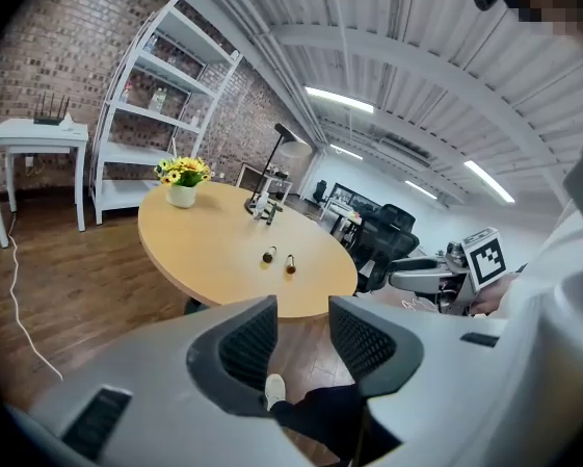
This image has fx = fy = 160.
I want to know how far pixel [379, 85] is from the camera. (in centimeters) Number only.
168.2
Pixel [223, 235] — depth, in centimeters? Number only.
51.0
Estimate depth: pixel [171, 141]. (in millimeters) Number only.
1616
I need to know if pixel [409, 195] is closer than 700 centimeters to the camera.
Yes
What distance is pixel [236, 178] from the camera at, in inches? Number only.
126.3
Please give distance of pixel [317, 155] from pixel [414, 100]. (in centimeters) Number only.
354.5
